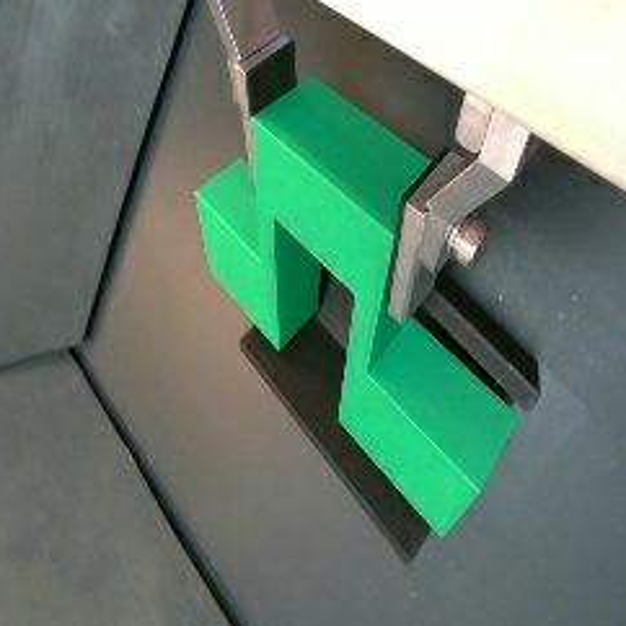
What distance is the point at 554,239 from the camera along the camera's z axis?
0.181 metres

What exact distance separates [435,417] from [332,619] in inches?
6.13

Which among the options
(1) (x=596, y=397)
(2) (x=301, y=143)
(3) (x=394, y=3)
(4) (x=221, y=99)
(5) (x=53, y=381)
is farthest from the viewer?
(5) (x=53, y=381)

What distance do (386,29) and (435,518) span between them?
0.141 m

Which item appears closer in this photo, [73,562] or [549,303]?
[549,303]

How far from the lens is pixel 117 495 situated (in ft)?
1.029

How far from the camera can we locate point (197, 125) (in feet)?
0.904

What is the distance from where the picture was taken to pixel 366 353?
15.3 centimetres

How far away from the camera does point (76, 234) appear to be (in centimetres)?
30.9

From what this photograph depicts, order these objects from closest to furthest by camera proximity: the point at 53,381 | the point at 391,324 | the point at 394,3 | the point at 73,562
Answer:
the point at 394,3
the point at 391,324
the point at 73,562
the point at 53,381

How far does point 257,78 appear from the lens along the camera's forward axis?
138 mm

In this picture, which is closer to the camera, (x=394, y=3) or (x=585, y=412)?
(x=394, y=3)

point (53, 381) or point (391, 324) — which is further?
point (53, 381)

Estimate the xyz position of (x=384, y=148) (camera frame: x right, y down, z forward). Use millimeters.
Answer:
(24, -42, 138)

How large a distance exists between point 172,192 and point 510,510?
0.855ft

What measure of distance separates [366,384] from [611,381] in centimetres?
10.9

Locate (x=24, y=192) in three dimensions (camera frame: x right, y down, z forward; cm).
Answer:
(-21.1, -6.6, 29.2)

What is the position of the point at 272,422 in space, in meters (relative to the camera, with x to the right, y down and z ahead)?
(-0.026, 0.054, 0.263)

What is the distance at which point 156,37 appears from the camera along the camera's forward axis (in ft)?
0.876

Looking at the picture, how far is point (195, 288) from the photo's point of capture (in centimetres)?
28.7

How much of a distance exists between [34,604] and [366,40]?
354 millimetres

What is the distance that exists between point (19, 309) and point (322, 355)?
26.6cm

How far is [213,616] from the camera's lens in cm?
28.5
